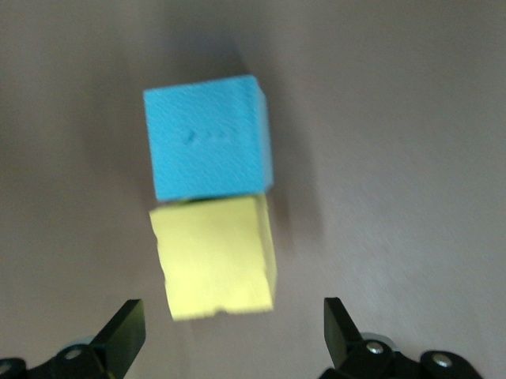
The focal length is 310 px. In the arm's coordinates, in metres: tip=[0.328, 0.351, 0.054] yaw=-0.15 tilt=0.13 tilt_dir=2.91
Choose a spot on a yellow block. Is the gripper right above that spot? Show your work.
Yellow block: pixel (216, 257)
Where the gripper would land: (235, 300)
Gap right in the image ≈ -0.011 m
Gap up in the image ≈ 0.024 m
Image right, in the arm's axes = (cos(yaw), sin(yaw)) = (cos(-0.15), sin(-0.15)) = (0.989, -0.149)
Image up, in the arm's axes = (-sin(yaw), cos(yaw)) = (0.149, 0.989)
Move = gap right · image right + gap up · image up = -0.011 · (0.989, -0.149) + 0.024 · (0.149, 0.989) = (-0.007, 0.025) m
New position = tip + move = (0.328, 0.351) + (-0.007, 0.025) = (0.321, 0.376) m
Distance to move = √((-0.007)² + 0.025²) = 0.026 m
Lined up (within 0.02 m)? 0.026 ≥ 0.02, so no
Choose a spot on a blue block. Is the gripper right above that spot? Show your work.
Blue block: pixel (207, 139)
Where the gripper would land: (235, 300)
Gap right in the image ≈ -0.012 m
Gap up in the image ≈ 0.086 m
Image right, in the arm's axes = (cos(yaw), sin(yaw)) = (cos(-0.15), sin(-0.15)) = (0.989, -0.149)
Image up, in the arm's axes = (-sin(yaw), cos(yaw)) = (0.149, 0.989)
Move = gap right · image right + gap up · image up = -0.012 · (0.989, -0.149) + 0.086 · (0.149, 0.989) = (0.001, 0.087) m
New position = tip + move = (0.328, 0.351) + (0.001, 0.087) = (0.329, 0.438) m
Distance to move = √(0.001² + 0.087²) = 0.087 m
Lined up (within 0.02 m)? 0.087 ≥ 0.02, so no
